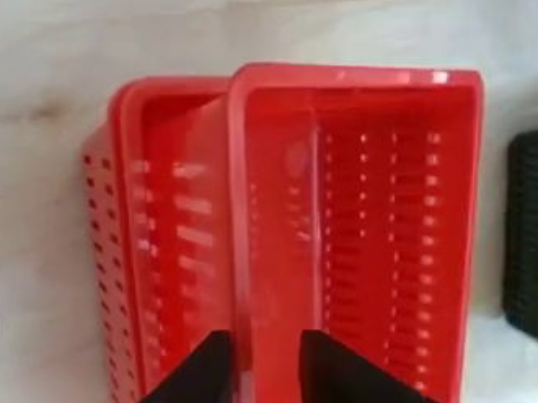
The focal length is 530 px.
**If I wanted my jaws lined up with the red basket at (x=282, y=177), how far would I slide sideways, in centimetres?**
1.5 cm to the right

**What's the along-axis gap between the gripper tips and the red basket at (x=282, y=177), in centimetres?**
about 10.5 cm

